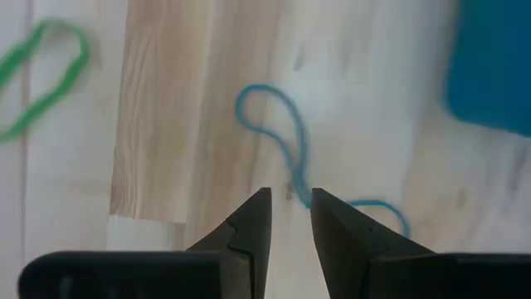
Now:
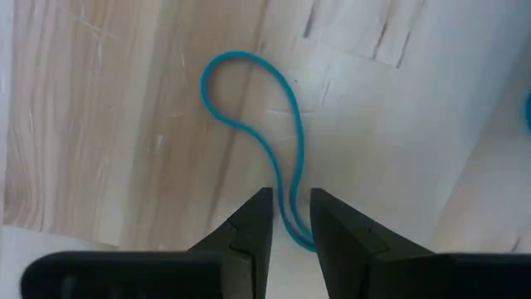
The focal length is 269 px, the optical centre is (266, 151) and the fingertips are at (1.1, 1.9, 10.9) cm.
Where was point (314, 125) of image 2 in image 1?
[308, 126]
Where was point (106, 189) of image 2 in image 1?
[178, 184]
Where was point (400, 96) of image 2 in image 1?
[357, 101]
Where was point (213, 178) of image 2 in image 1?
[249, 168]
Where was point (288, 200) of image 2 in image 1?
[299, 181]
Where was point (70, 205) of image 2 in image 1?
[153, 197]
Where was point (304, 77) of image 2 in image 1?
[299, 95]
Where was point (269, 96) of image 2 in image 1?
[279, 110]
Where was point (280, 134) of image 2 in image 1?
[289, 134]
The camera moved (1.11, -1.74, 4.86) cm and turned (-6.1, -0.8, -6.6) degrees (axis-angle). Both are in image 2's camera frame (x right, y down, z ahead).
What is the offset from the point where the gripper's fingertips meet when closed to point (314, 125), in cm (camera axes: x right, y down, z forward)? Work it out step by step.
In image 1: (308, 126)
Lens distortion: small
With the camera's turn undone = (308, 126) rotated by (6.1, 0.8, 6.6) degrees = (317, 102)
Parallax in y = 102 - 125 = -23 px
Pixels from centre = 102 - 151 = -49 px
Depth = (focal length * move down - pixels from centre * move ahead) / parallax = (269 * (-1.74) - (-49) * 4.86) / (-23) = (-468.06 - (-238.14)) / (-23) = -229.92 / (-23) = 10.0 cm
Right of the camera = (x - centre x) * depth / focal length = (314 - 266) * 10.0 / 269 = 1.8 cm
Down from the camera = (y - centre y) * depth / focal length = (125 - 151) * 10.0 / 269 = -1.0 cm
Offset = (right, down, depth) - fingertips = (1.8, -1.0, 10.0) - (1.1, 1.9, 10.9) = (0.7, -2.9, -0.9) cm
Would the fingertips close on that exact spot? no
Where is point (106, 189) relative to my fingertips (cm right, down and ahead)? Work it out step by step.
In image 1: (178, 184)
Lens distortion: small
With the camera's turn undone = (178, 184) rotated by (6.1, 0.8, 6.6) degrees = (181, 145)
Parallax in x = 181 - 106 = 75 px
Pixels from centre = 181 - 266 = -85 px
Depth = (focal length * move right - pixels from centre * move ahead) / parallax = (269 * 1.11 - (-85) * 4.86) / 75 = (298.59 - (-413.1)) / 75 = 711.69 / 75 = 9.5 cm
Right of the camera = (x - centre x) * depth / focal length = (106 - 266) * 9.5 / 269 = -5.7 cm
Down from the camera = (y - centre y) * depth / focal length = (189 - 151) * 9.5 / 269 = 1.3 cm
Offset = (right, down, depth) - fingertips = (-5.7, 1.3, 9.5) - (1.1, 1.9, 10.9) = (-6.8, -0.6, -1.4) cm
Would the fingertips close on that exact spot? no
